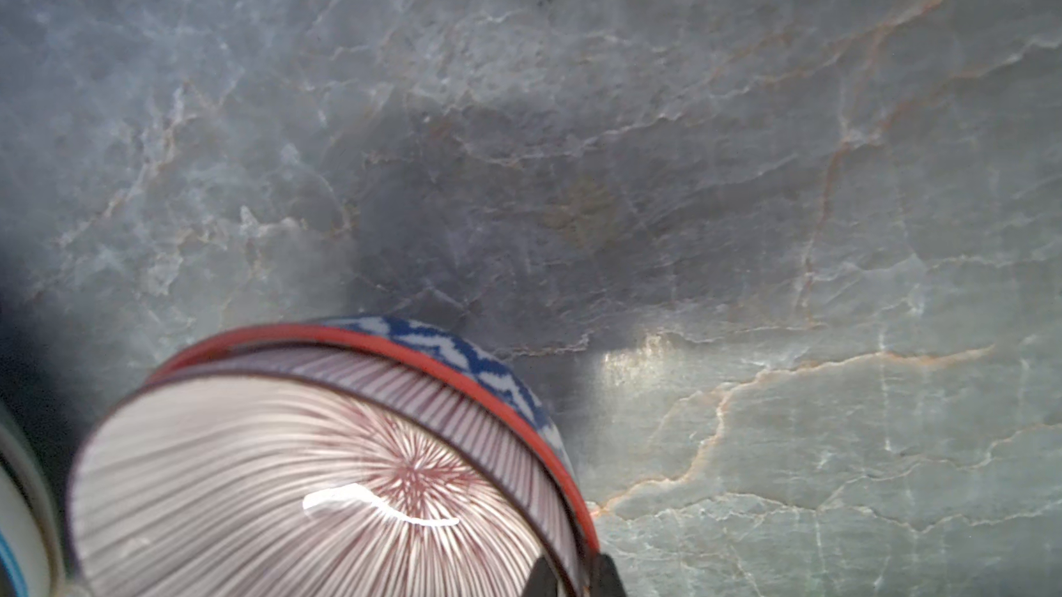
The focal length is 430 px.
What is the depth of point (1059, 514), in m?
0.15
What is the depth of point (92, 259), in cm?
14.3
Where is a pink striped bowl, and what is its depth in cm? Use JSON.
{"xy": [315, 517], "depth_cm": 13.4}
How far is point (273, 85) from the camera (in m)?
0.12
